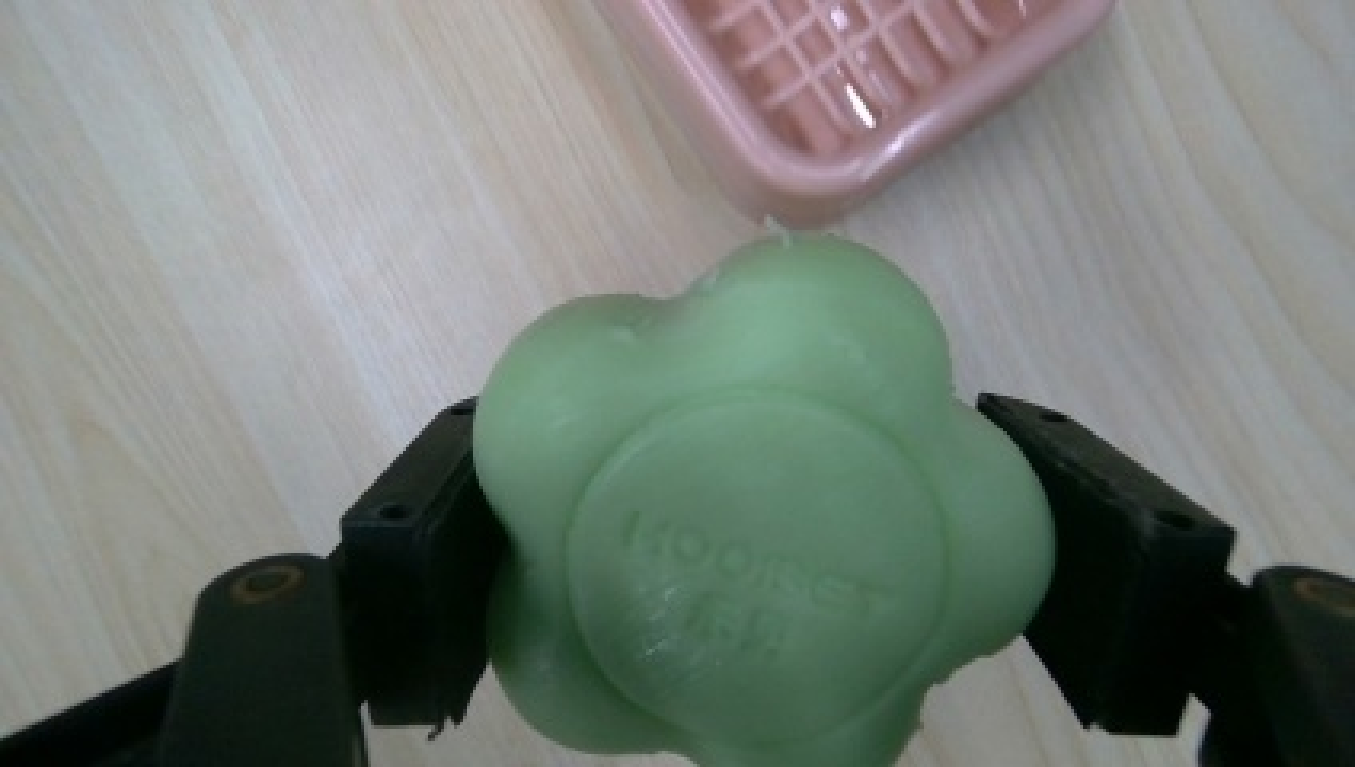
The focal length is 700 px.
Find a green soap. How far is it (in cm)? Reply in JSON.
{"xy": [778, 525], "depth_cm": 6.4}
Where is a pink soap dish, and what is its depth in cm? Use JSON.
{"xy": [816, 87], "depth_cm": 14.8}
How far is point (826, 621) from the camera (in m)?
0.07
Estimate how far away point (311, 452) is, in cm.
17.1
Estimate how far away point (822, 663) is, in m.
0.07
